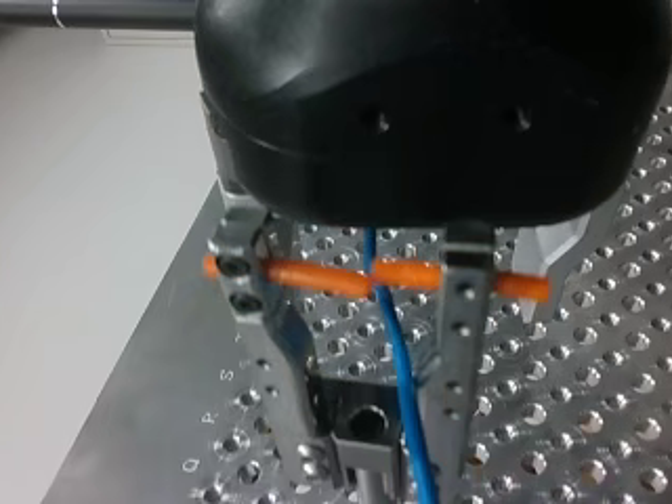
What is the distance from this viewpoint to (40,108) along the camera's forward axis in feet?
5.859

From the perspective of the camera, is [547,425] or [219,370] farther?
[219,370]

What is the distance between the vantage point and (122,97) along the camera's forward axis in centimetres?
177.8

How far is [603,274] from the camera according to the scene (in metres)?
0.285

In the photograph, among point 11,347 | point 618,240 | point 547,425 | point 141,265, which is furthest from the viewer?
point 141,265

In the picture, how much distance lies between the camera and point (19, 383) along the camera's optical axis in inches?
46.59

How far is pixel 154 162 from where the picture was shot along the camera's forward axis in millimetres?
1577

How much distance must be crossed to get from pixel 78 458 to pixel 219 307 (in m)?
0.085

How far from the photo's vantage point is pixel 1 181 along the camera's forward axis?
1587 millimetres

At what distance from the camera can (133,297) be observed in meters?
1.306

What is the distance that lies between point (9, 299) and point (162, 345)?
119.4 centimetres

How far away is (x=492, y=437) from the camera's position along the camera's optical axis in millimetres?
236

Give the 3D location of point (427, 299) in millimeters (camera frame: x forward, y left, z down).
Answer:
(288, -42, 22)

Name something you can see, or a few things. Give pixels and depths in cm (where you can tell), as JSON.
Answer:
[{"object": "slim orange rod", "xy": [320, 276], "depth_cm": 8.1}, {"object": "small grey clip", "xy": [362, 448]}]

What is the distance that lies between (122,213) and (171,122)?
0.329 meters

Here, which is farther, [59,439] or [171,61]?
[171,61]

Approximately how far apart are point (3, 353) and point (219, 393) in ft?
3.722

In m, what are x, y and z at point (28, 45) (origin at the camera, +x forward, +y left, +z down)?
(2.047, 0.955, -0.643)
